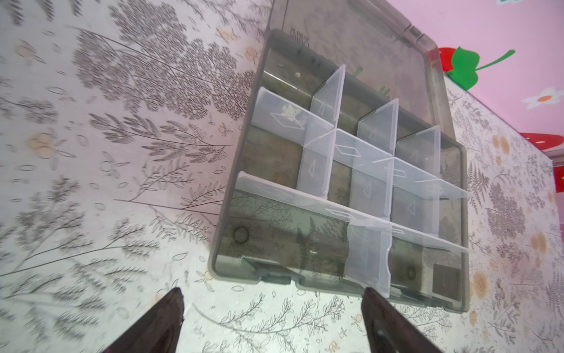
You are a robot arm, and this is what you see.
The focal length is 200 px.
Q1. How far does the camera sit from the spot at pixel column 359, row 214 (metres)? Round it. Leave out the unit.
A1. 0.18

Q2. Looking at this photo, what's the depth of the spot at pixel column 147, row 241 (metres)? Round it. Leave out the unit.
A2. 0.16

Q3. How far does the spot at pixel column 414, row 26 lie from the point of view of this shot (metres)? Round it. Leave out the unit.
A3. 0.34

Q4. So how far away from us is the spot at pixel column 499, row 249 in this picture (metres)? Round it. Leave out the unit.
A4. 0.37

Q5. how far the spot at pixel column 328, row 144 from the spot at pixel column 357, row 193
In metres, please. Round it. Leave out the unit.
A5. 0.08

